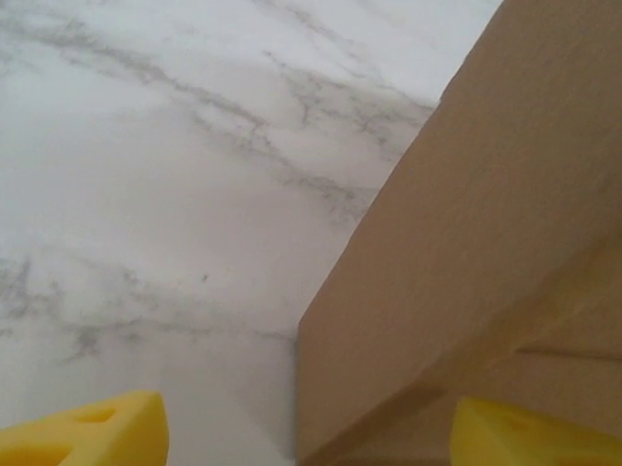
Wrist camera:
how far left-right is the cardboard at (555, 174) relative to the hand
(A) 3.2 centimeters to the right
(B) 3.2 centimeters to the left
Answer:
A
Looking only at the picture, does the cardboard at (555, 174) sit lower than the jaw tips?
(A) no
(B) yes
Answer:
A
